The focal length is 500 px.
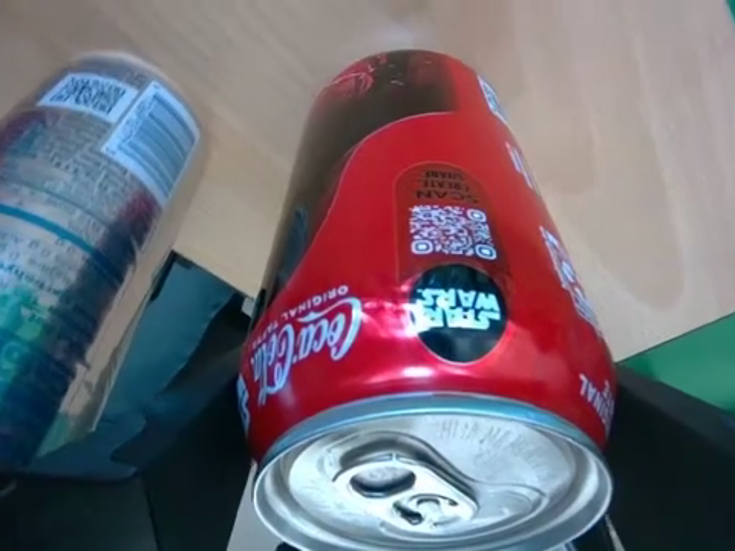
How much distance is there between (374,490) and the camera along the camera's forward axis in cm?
8.0

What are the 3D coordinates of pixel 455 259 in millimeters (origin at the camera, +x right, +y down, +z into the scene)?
(13, -2, 75)

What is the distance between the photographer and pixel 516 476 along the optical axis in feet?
0.253

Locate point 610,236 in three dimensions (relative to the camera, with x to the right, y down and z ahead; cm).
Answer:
(9.9, -1.6, 20.1)

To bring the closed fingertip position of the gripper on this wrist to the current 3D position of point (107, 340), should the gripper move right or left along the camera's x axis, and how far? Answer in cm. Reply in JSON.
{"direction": "left", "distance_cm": 6.5}

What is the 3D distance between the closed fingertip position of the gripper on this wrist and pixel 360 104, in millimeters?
60

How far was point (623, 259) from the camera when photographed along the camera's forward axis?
0.210 meters

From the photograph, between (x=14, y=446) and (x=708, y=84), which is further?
(x=708, y=84)

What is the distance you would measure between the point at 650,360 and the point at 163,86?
0.330m

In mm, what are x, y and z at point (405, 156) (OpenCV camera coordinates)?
(7, -22, 93)

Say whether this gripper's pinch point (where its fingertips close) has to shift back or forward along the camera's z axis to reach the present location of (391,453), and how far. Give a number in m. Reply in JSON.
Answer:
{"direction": "back", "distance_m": 0.037}

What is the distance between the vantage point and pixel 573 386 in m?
0.070

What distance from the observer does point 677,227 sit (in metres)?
0.197

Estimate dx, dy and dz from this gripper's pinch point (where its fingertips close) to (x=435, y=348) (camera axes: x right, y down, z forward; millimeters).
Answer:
(-1, -10, -42)

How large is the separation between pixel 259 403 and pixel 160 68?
0.124 meters

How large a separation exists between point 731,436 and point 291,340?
6.3 centimetres

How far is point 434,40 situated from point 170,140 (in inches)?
3.26

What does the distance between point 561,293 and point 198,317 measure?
58.3cm

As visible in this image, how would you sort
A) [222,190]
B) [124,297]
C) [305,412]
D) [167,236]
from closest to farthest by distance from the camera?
[305,412] < [124,297] < [167,236] < [222,190]

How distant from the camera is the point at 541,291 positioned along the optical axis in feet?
0.245

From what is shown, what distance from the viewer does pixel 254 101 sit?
0.162 m

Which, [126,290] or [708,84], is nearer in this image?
[126,290]

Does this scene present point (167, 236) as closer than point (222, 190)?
Yes

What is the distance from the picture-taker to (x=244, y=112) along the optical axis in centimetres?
16.4

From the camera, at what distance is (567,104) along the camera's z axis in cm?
16.2

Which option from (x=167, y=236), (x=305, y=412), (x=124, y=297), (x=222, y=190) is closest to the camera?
(x=305, y=412)
